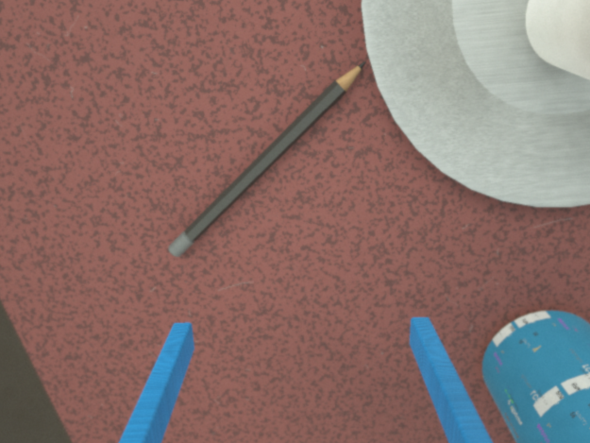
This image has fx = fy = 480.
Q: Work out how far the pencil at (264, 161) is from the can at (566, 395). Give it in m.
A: 0.169 m
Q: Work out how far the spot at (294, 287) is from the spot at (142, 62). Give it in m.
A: 0.134 m
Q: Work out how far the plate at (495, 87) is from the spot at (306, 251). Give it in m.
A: 0.120 m
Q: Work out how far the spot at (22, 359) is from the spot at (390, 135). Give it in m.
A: 0.776 m
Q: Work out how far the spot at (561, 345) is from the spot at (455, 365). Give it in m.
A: 0.063 m
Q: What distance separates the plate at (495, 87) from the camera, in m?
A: 0.218 m
